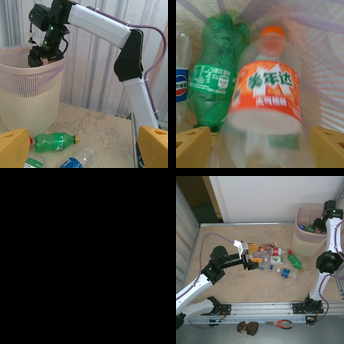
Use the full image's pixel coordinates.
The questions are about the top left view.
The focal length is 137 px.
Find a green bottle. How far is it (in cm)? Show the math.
Position in the image: (54, 141)
Edges: (34, 144), (80, 139)
Size in pixels = √((80 − 34)² + (144 − 139)²) = 46 px
Real size ≈ 16.0 cm
Depth = focal length × real size / size in pixels = 137 × 16.0 / 46 = 47.7 cm
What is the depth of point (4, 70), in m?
0.39
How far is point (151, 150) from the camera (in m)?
0.08
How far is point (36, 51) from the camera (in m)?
0.46
